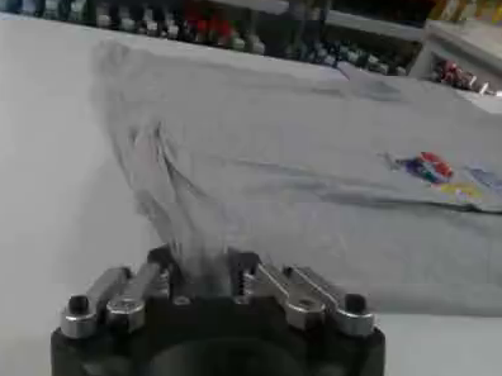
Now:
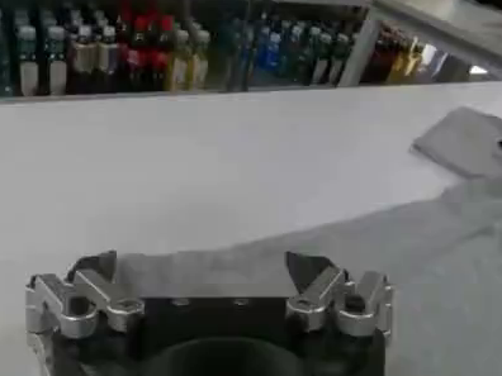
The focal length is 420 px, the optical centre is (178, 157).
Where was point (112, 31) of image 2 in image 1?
[176, 29]
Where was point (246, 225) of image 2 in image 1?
[180, 108]
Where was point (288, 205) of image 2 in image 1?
[221, 107]
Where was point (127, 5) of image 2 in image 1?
[193, 10]
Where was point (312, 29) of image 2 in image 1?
[370, 57]
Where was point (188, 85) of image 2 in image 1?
hidden
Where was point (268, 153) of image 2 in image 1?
[227, 83]
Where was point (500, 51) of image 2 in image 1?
out of view
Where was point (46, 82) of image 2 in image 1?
hidden
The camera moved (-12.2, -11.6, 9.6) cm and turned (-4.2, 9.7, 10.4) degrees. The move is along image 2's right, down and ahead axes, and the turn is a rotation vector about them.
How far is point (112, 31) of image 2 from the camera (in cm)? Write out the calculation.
In image 1: (176, 29)
Lens distortion: small
With the camera's turn undone = (176, 29) rotated by (4.2, -9.7, -10.4) degrees = (76, 1)
Shift in x = 76 - 112 = -36 px
Pixels from centre = 76 - 178 = -102 px
Depth = (focal length * move right - pixels from centre * move ahead) / shift = (420 * (-12.2) - (-102) * 9.6) / (-36) = (-5124 - (-979.2)) / (-36) = -4144.8 / (-36) = 115.1 cm
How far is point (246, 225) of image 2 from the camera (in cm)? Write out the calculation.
In image 1: (180, 108)
Lens distortion: small
With the camera's turn undone = (180, 108) rotated by (4.2, -9.7, -10.4) degrees = (96, 83)
Shift in x = 96 - 246 = -150 px
Pixels from centre = 96 - 178 = -82 px
Depth = (focal length * move right - pixels from centre * move ahead) / shift = (420 * (-12.2) - (-82) * 9.6) / (-150) = (-5124 - (-787.2)) / (-150) = -4336.8 / (-150) = 28.9 cm
